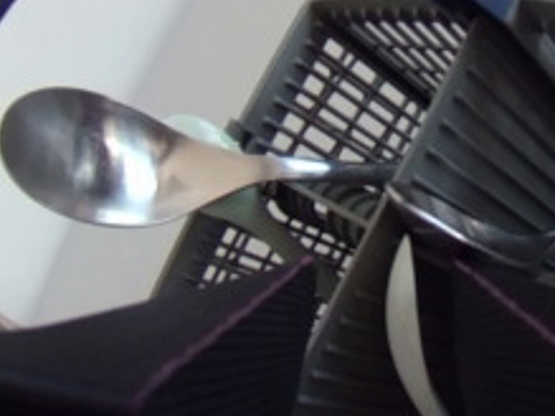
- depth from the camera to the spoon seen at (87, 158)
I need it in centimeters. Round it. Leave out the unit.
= 15
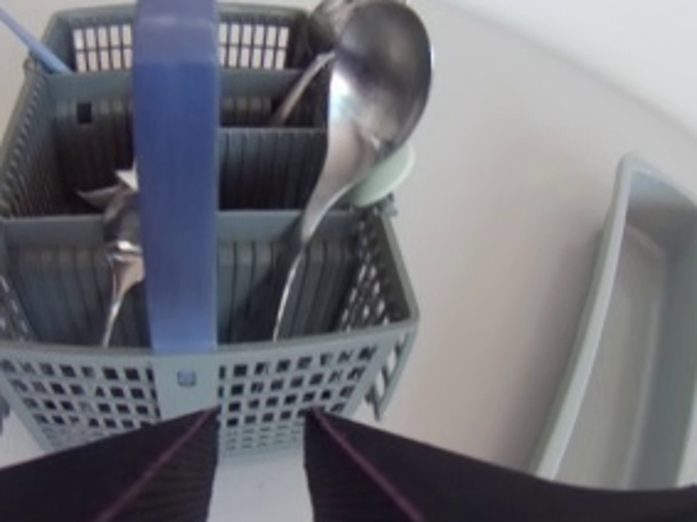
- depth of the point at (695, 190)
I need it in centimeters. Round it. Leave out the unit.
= 52
